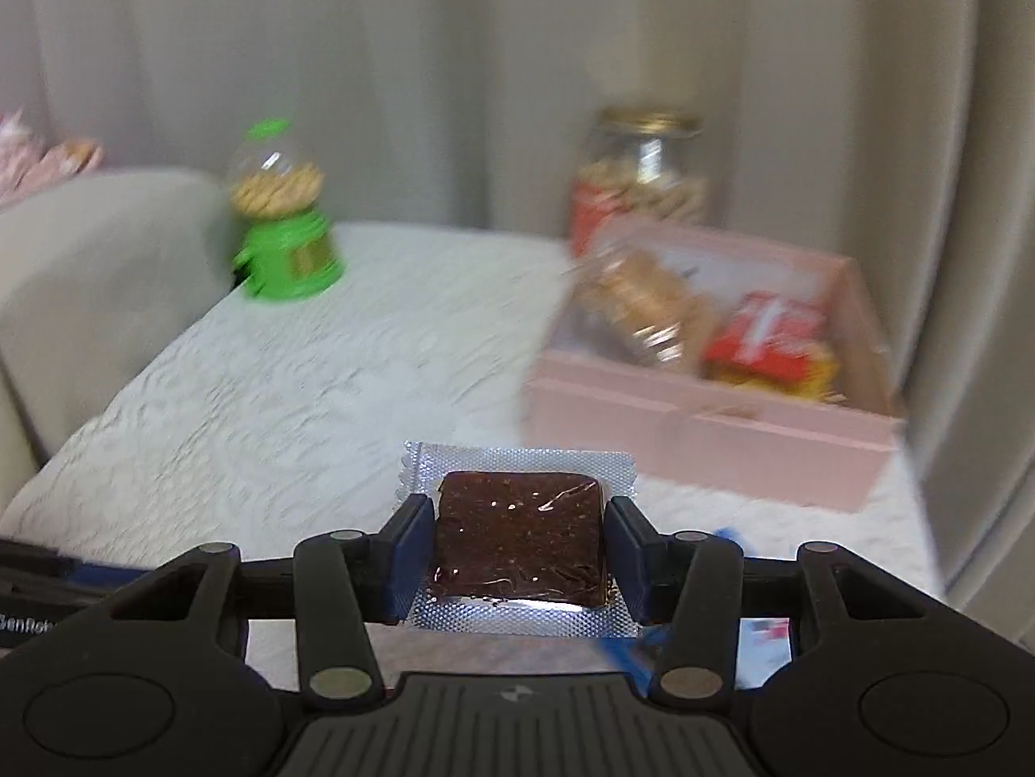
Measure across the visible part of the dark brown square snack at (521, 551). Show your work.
True span ≈ 2.6 cm
Edge pixels: (518, 598), (527, 473)
Span in the image = √((527 - 518)² + (598 - 473)²) = 125 px
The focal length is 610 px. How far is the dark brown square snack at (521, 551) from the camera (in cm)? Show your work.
Depth = focal length × true span / span in the image = 610 × 2.6 / 125 = 12.7 cm
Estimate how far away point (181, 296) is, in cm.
44.3
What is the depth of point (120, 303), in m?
0.38
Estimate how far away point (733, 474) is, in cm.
30.8
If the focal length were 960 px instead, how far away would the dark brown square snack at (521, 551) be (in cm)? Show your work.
Depth = focal length × true span / span in the image = 960 × 2.6 / 125 = 20.0 cm
